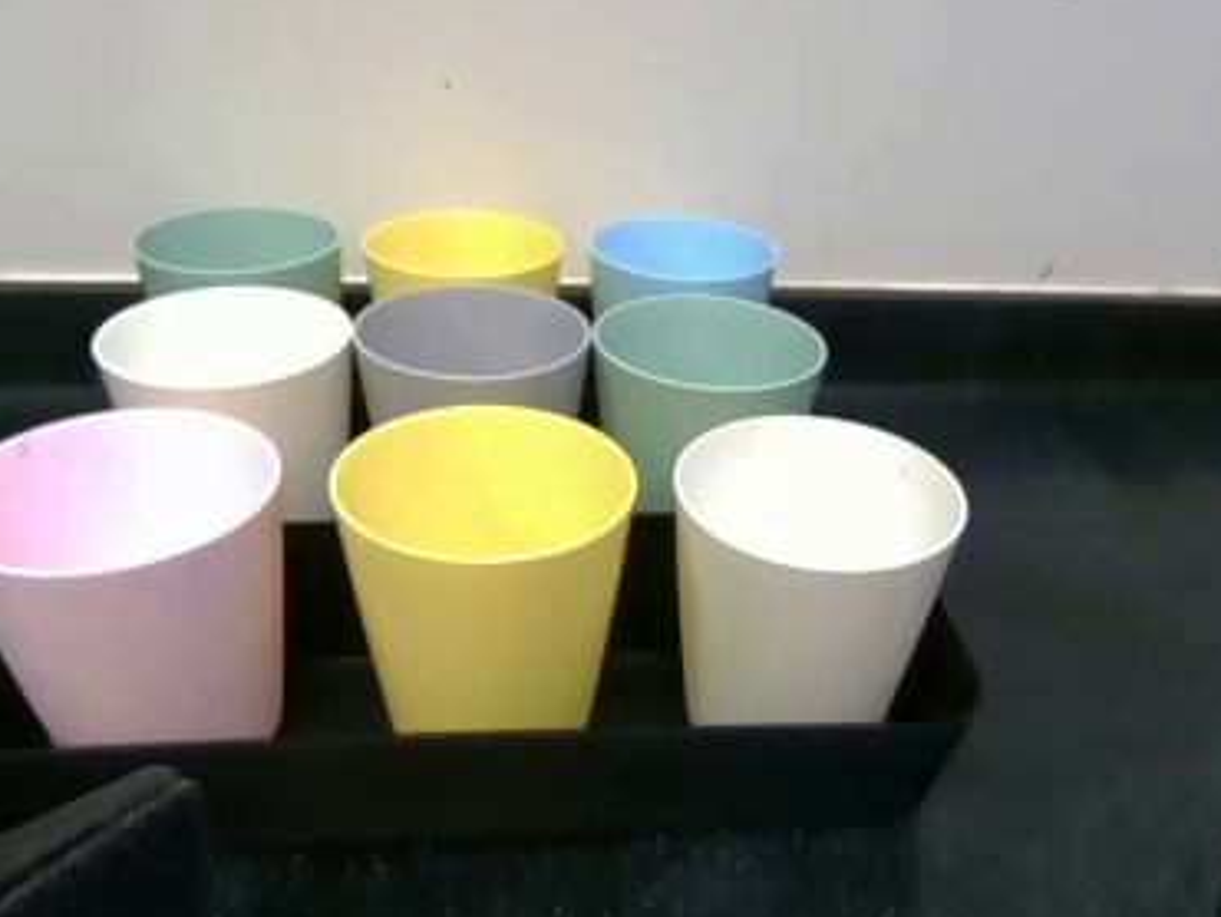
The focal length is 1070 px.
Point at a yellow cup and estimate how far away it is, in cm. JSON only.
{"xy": [480, 489], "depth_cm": 30.3}
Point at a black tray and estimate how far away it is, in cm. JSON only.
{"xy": [341, 783], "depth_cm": 26.1}
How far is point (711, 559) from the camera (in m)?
0.258
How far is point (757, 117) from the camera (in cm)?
45.1
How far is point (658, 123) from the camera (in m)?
0.446
